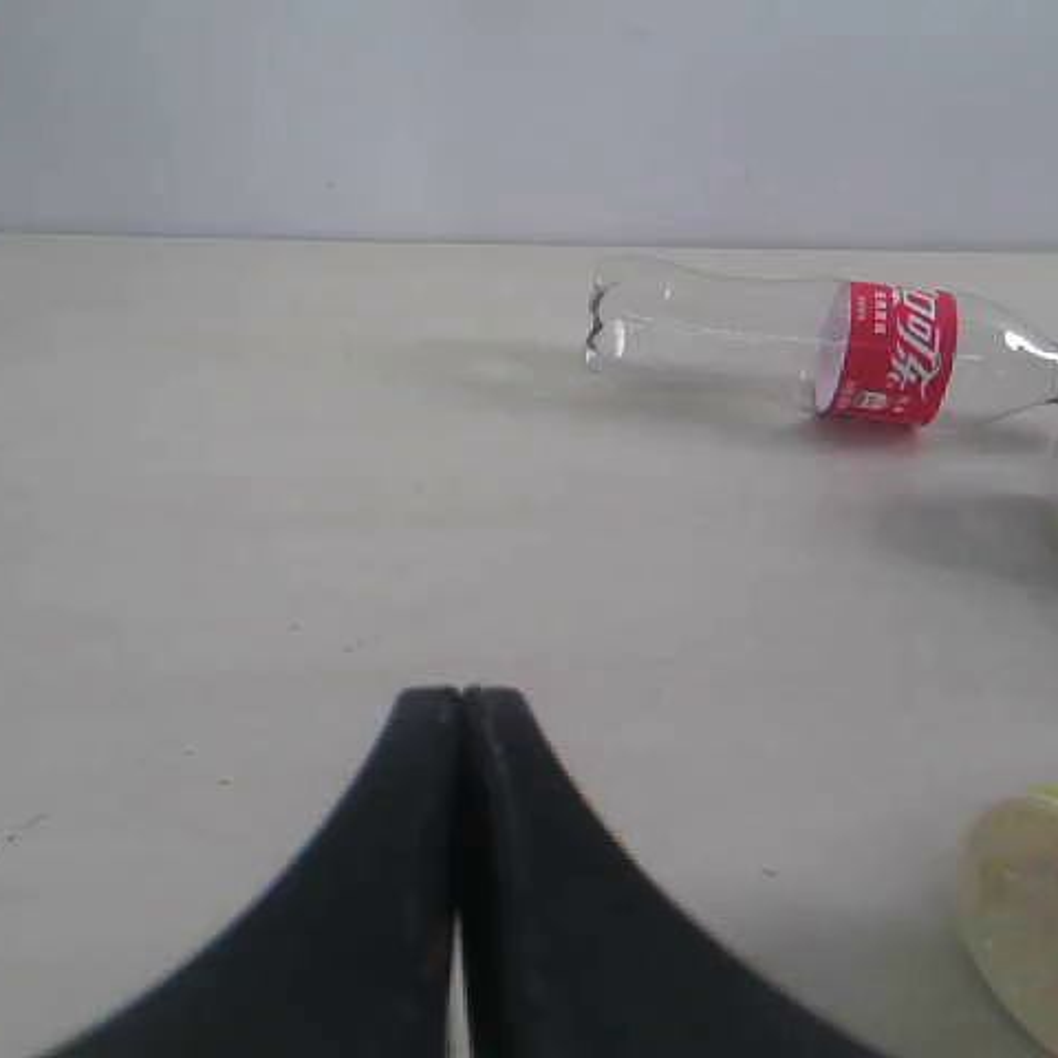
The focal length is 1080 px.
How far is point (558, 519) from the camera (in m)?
0.444
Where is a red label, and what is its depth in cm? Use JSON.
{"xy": [895, 373], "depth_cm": 47.9}
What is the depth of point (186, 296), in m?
0.591
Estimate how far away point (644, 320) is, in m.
0.521
